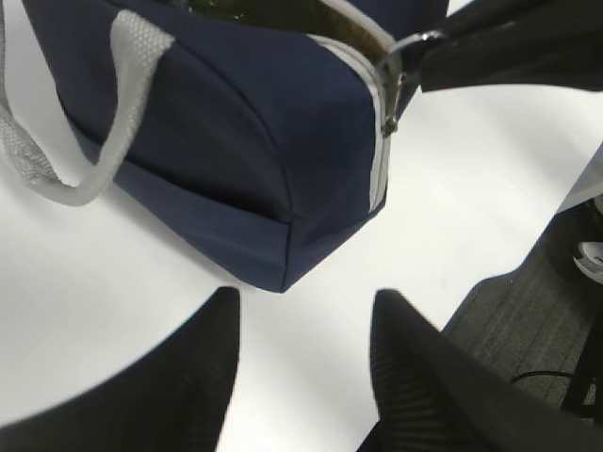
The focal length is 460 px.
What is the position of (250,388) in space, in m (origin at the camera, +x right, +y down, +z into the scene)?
(-0.038, 0.132, 0.346)

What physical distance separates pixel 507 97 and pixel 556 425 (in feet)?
1.50

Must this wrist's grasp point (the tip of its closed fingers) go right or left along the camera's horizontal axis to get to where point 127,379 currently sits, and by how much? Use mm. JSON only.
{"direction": "left", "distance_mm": 32}

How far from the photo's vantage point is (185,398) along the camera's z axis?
0.08 m

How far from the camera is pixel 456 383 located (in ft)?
0.26

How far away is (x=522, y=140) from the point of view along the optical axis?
45.4 centimetres

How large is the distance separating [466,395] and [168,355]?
0.176ft

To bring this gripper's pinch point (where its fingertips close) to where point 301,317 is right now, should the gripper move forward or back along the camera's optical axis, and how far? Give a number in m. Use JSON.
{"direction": "forward", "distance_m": 0.248}

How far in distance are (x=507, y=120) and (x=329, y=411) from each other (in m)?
0.32

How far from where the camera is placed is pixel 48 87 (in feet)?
1.24

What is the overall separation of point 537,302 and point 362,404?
0.94m

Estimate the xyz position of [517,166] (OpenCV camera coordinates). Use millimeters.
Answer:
(206, -42, 444)

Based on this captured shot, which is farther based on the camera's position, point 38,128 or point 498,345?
point 498,345

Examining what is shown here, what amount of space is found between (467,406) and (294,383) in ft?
0.99

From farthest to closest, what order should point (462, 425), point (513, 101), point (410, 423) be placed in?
1. point (513, 101)
2. point (410, 423)
3. point (462, 425)

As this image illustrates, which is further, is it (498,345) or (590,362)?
(498,345)

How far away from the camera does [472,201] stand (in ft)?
1.39

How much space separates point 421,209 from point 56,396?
1.032ft

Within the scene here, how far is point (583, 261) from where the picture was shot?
41.21 inches

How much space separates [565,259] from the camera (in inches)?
46.71

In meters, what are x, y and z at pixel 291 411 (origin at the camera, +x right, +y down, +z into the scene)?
(-0.007, 0.150, 0.347)

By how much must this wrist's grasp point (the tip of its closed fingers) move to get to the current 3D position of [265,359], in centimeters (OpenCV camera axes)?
(-3.0, 7.8, 23.4)

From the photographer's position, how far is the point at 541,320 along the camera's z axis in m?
1.13

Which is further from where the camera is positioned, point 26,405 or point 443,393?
point 26,405

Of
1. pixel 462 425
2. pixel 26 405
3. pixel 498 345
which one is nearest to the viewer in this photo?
pixel 462 425

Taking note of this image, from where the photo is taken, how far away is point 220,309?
0.372 ft

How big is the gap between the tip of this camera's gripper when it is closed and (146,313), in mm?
260
